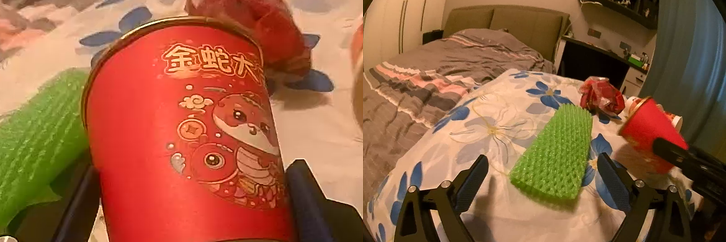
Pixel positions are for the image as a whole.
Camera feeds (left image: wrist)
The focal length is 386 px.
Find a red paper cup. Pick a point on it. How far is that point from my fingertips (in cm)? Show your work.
Where the fingertips would meet: pixel (195, 184), depth ≈ 12.9 cm
Red paper cup: pixel (194, 163), depth ≈ 9.7 cm
Forward = object depth - fingertip depth = 9.7 - 12.9 = -3.2 cm
Right of the fingertips ≈ 0.0 cm
Down from the fingertips ≈ -1.5 cm
Straight-line distance = √(forward² + right² + down²) = √((-3.2)² + 0.0² + (-1.5)²) = 3.5 cm
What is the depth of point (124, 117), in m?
0.115
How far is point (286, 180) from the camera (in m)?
0.106
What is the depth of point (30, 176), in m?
0.179
